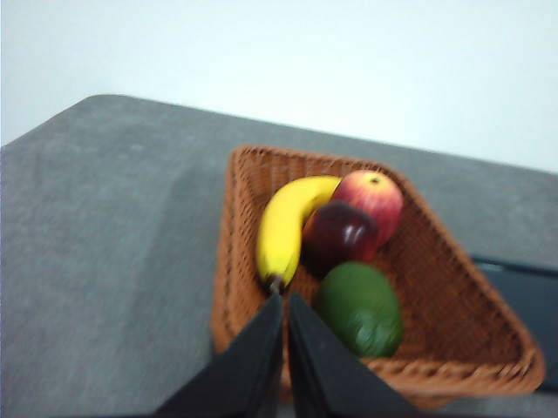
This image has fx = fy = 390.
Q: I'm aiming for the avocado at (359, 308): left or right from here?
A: right
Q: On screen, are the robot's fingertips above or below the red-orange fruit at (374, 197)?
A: below
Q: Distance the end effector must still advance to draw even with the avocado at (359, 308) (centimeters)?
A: 10.1
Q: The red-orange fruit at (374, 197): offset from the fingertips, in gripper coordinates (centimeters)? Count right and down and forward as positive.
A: 7.8, 4.3, 22.9
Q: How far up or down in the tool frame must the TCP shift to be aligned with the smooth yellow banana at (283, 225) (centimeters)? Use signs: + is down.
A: 5.5
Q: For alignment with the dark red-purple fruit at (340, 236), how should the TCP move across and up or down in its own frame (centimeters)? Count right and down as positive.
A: 4.2, 5.8
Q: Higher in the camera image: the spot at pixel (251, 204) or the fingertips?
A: the spot at pixel (251, 204)
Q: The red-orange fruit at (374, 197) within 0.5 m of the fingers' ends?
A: yes
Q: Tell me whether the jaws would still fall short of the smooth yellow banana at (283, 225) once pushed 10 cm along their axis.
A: yes
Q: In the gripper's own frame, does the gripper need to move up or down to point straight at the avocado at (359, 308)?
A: down
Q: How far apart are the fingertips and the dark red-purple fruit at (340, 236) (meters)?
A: 0.192
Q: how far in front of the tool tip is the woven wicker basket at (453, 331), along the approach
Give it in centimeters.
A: 12.9
